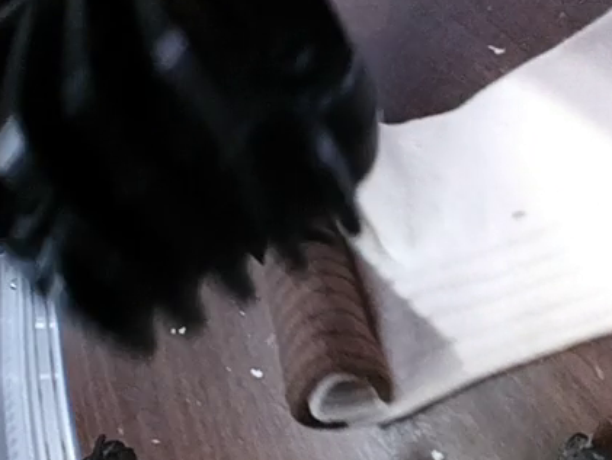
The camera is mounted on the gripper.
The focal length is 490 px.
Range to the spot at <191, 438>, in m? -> 0.181 metres
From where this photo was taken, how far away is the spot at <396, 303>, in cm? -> 13.1 centimetres
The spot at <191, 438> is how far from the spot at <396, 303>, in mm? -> 107 millimetres
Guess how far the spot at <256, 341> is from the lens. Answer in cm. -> 17.0 centimetres
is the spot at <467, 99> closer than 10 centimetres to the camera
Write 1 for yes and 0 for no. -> 0
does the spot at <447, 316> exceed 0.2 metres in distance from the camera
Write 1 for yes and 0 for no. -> 0
